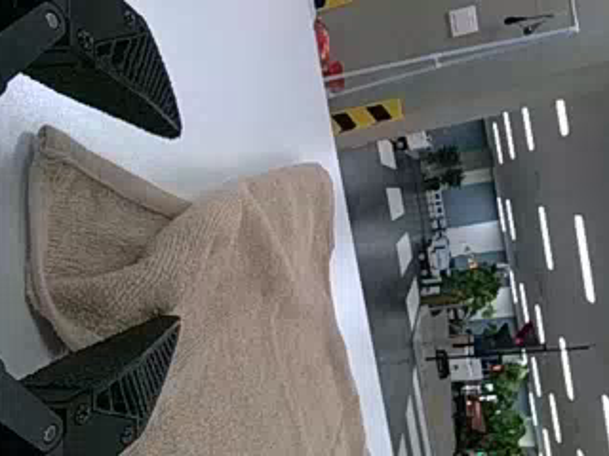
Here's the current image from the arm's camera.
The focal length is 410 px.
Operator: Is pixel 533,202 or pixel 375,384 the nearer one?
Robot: Pixel 375,384.
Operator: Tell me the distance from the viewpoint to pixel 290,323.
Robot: Approximately 0.36 m.
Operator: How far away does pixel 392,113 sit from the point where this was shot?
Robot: Approximately 2.06 m.
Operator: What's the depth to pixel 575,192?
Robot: Approximately 5.50 m.
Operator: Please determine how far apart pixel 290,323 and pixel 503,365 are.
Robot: Approximately 10.41 m.
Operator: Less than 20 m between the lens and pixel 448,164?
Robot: Yes.
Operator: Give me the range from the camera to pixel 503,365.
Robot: Approximately 9.17 m.
